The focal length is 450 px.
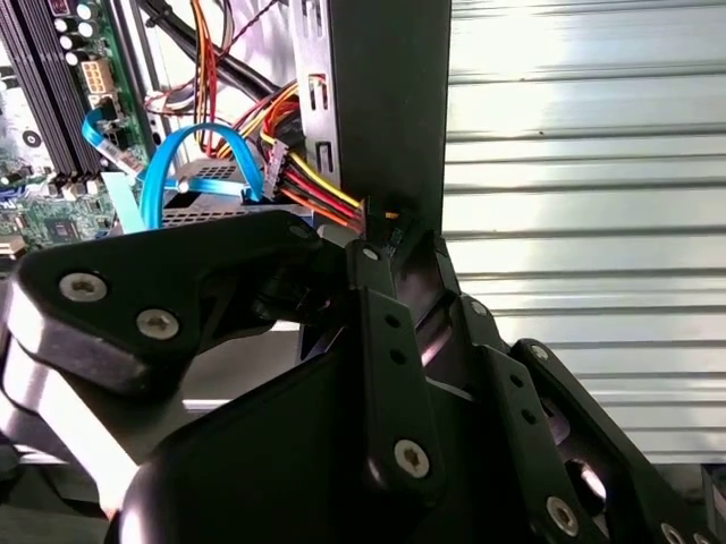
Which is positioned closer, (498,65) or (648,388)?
(498,65)

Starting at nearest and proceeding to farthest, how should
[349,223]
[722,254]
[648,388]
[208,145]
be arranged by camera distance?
[349,223], [208,145], [722,254], [648,388]

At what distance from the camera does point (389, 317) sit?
9.5cm

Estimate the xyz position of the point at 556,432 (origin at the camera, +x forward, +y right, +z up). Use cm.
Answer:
(10.5, 4.6, -3.8)

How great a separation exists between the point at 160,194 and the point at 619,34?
0.961 feet

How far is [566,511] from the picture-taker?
6.9 centimetres

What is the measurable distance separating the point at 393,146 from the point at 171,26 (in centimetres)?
16.5

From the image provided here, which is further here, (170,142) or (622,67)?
(622,67)

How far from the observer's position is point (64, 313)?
63 millimetres

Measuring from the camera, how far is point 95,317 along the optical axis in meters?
0.065

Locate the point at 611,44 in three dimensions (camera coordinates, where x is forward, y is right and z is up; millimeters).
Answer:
(285, 161, 145)

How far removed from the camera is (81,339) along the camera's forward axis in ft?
0.208

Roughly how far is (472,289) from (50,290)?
0.355 metres

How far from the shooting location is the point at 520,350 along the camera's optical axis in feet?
0.390

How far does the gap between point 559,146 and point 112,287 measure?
12.75 inches

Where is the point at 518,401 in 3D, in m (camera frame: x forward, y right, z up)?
(0.088, 0.031, -0.026)

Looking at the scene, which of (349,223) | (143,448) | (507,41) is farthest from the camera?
(507,41)

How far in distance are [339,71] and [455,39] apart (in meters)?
0.183

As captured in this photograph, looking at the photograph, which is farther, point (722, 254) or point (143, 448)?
point (722, 254)

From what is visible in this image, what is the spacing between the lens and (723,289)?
0.381 m

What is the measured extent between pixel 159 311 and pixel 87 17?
28.1 cm

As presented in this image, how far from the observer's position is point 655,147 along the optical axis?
0.319 m

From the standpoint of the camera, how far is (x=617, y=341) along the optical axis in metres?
0.416
